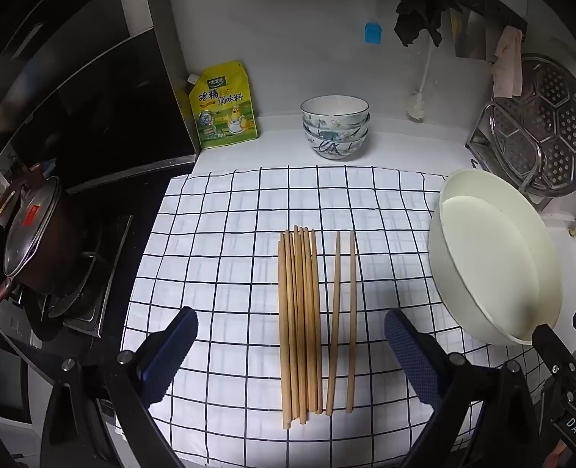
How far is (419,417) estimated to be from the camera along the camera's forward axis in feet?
0.584

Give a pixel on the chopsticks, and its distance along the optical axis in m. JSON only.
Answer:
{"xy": [300, 323], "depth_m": 0.259}

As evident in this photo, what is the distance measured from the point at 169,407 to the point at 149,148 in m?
0.480

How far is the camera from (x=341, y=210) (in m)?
0.349

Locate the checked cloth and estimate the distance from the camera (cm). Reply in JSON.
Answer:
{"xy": [231, 255], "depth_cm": 31.7}

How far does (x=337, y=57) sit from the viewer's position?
1.140 ft

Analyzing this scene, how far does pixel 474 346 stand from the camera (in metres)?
0.216

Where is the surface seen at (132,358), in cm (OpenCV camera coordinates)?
(-5.6, 4.4, 6.1)

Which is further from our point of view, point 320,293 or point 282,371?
point 320,293

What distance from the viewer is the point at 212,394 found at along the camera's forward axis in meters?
0.214

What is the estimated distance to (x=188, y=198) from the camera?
37.6 cm

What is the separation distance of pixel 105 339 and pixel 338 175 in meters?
0.465

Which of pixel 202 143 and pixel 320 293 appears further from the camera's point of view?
pixel 202 143

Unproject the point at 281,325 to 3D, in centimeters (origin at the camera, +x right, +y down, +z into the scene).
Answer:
(-0.8, 10.8, 25.9)

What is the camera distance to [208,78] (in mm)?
371

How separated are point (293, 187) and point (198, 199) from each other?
162 millimetres

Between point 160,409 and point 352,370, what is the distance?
0.803 feet

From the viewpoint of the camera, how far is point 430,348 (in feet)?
0.225

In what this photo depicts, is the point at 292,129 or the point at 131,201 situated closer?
the point at 131,201
